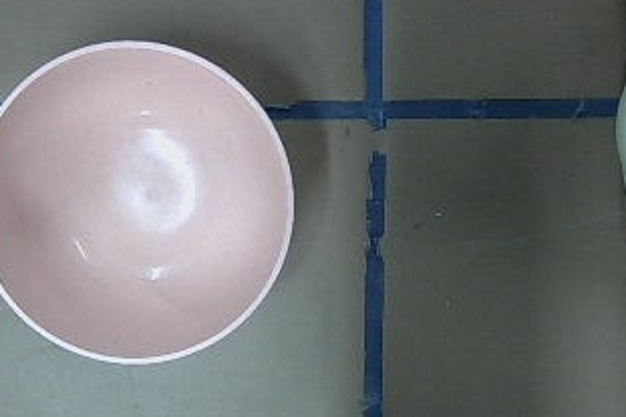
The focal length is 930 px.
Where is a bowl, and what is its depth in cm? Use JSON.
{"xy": [131, 196], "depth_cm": 48.9}
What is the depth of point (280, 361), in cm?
50.2
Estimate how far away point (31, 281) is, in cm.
45.4
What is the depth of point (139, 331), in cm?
46.0
